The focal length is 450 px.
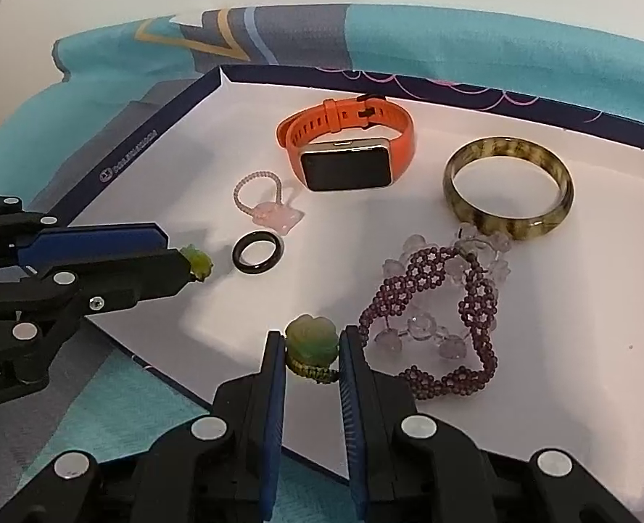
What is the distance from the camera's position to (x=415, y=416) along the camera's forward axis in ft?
0.286

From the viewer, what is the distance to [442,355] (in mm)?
150

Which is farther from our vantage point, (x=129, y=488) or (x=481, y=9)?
(x=481, y=9)

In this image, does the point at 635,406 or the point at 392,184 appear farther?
the point at 392,184

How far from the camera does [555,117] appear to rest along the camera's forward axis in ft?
0.613

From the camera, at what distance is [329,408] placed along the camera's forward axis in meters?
0.146

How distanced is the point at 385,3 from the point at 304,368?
26.0 centimetres

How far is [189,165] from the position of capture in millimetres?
254

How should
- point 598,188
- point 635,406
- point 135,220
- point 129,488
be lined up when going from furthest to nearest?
point 135,220 → point 598,188 → point 635,406 → point 129,488

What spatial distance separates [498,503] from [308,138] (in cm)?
20.8

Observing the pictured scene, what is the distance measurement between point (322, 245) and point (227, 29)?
0.799 ft

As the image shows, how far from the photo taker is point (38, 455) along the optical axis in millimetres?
150

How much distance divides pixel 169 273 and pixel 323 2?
250 millimetres

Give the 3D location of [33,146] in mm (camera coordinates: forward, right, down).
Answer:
(345, -271, -105)

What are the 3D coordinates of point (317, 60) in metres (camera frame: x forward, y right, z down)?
(0.311, -0.003, -0.151)

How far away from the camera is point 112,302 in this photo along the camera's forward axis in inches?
5.26

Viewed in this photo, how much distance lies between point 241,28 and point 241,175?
0.547 ft

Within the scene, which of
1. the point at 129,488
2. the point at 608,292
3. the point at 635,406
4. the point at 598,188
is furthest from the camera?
the point at 598,188

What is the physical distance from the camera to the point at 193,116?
271mm

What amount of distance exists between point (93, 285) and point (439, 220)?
14.1cm

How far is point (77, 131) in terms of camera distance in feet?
1.099

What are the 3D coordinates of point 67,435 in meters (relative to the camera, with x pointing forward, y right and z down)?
(0.155, -0.106, 0.075)

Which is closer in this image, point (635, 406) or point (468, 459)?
point (468, 459)
